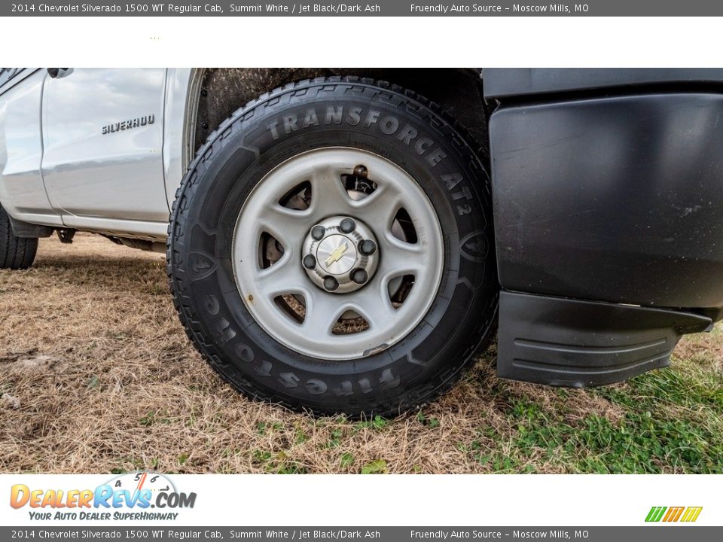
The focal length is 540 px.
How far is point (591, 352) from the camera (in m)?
1.154
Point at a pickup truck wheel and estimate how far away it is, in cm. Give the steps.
Pixel: (337, 249)
Edges: (285, 86), (388, 415)
Size in pixels = sqrt((388 - 285)**2 + (415 - 86)**2) = 345 px
Physical size ~ 84.1 cm
Depth = focal length * physical size / size in pixels = 540 * 84.1 / 345 = 131.6 cm
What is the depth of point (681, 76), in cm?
100.3
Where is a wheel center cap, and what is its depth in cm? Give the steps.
Pixel: (340, 254)
Edges: (320, 287), (360, 221)
Size in pixels = sqrt((360 - 320)**2 + (287 - 221)**2) = 77 px
Physical size ~ 19.1 cm
Depth = focal length * physical size / size in pixels = 540 * 19.1 / 77 = 133.9 cm
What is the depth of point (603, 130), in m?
1.044
